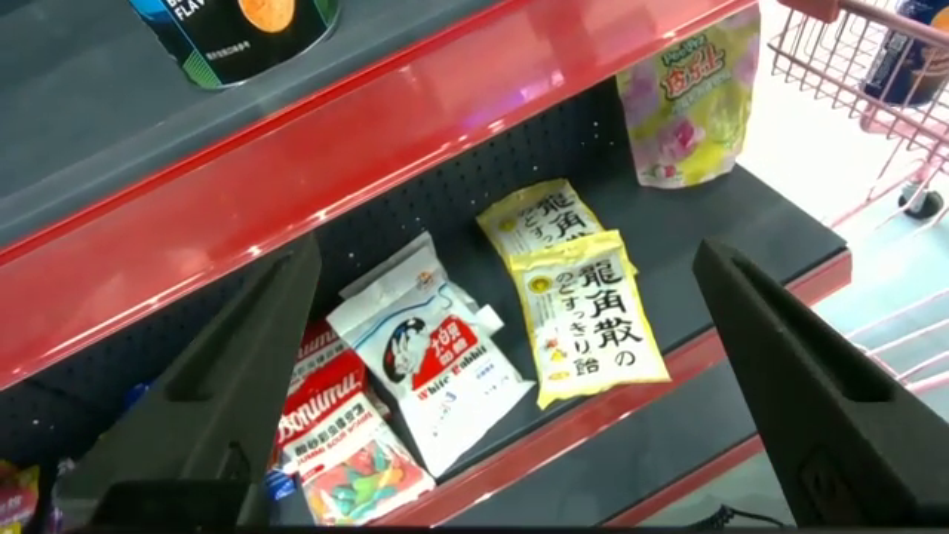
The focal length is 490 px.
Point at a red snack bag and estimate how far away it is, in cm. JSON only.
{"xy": [364, 476], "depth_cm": 50.0}
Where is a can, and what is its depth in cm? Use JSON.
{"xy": [229, 37], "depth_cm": 16.7}
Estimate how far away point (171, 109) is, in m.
0.181
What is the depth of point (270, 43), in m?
0.171
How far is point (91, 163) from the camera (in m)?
0.171
